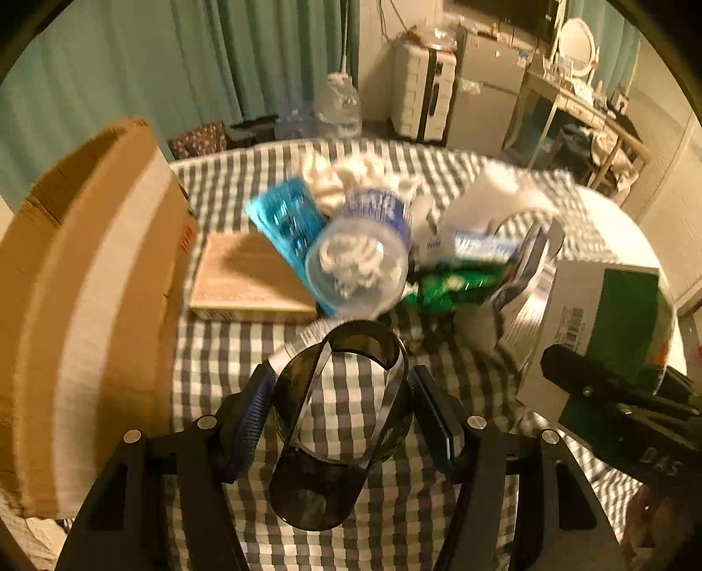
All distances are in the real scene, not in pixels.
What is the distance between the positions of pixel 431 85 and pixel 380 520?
1.632 metres

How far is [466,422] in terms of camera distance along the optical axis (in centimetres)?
7.3

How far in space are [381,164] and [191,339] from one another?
25.5 centimetres

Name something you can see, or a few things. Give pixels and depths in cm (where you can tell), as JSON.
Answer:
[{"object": "blue blister pack", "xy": [285, 215]}, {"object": "big cardboard carton", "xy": [88, 286]}, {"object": "green packet", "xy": [452, 286], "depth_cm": 18.2}, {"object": "flat tan box", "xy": [246, 277], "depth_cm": 20.7}, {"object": "dark smoky see-through cup", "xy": [320, 492]}, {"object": "checked cloth", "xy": [211, 352], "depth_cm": 20.6}]

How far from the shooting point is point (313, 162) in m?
0.254

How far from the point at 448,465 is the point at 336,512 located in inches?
1.91

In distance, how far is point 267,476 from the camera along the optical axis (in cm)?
15.2

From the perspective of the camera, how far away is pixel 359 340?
0.122 metres

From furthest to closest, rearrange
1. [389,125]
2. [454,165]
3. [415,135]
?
[389,125]
[415,135]
[454,165]

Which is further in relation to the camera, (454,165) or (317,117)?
(317,117)

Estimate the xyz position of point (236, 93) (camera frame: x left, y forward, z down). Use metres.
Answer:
(0.726, 1.382, -1.458)

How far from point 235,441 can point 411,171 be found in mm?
334

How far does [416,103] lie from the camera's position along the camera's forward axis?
3.761 feet

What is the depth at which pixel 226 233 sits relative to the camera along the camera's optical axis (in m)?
0.225

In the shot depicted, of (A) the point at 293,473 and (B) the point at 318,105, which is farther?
(B) the point at 318,105

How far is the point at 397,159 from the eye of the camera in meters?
0.310

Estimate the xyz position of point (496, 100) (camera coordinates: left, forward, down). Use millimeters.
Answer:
(-894, 1025, -1144)

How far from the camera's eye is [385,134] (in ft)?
4.820
